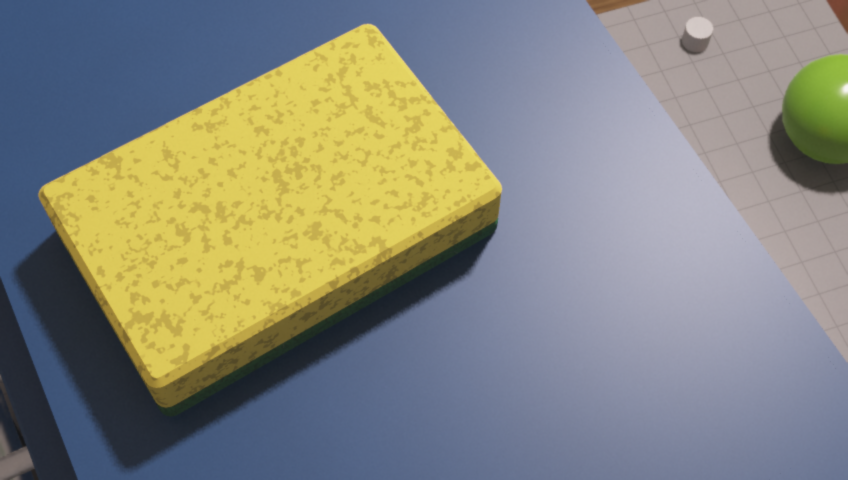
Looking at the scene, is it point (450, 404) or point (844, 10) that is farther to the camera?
point (844, 10)

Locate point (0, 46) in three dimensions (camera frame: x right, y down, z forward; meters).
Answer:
(-0.140, -0.064, 0.408)

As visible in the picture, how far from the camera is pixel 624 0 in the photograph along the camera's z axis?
6.360 feet

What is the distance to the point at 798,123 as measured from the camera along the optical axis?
79.6 centimetres

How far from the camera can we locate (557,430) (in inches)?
13.61

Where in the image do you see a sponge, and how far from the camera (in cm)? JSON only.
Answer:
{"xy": [271, 214], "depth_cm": 35.0}

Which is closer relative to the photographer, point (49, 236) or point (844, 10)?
point (49, 236)

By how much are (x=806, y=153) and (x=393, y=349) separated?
1.743 ft

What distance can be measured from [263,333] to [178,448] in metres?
0.041

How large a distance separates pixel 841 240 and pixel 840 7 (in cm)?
124.4

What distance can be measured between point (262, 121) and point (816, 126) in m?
0.517

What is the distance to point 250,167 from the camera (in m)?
0.358

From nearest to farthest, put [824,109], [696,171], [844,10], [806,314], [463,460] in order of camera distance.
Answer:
[463,460] < [806,314] < [696,171] < [824,109] < [844,10]

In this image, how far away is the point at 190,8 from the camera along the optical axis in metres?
0.417

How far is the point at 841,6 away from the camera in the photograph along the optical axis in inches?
75.96

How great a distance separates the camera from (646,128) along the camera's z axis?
395 millimetres

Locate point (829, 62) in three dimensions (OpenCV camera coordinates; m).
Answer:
(0.261, -0.114, 0.794)

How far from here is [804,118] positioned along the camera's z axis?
791 millimetres
